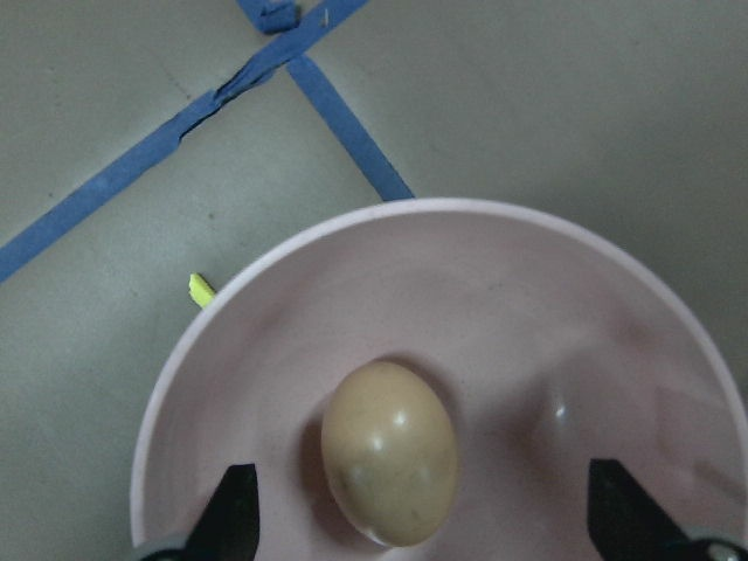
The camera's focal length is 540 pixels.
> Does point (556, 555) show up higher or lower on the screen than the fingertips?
lower
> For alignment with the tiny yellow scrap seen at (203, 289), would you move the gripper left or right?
left
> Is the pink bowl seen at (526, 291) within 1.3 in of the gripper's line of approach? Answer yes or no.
no
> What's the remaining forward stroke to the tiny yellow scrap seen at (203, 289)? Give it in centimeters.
4 cm
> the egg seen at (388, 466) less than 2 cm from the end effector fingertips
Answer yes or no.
yes
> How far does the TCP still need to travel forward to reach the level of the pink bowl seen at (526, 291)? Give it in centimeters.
1 cm
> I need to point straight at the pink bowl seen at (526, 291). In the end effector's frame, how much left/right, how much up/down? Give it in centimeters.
right: 3 cm / up: 5 cm
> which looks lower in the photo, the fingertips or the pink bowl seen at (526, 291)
the fingertips
